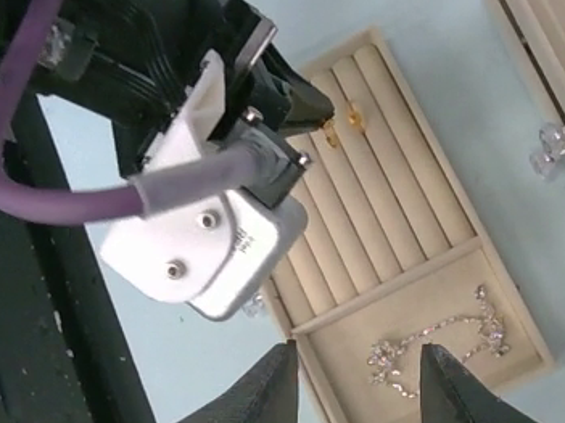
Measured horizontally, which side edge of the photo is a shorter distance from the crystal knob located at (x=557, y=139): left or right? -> Right
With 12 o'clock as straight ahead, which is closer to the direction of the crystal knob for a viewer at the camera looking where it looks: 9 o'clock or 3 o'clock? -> 3 o'clock
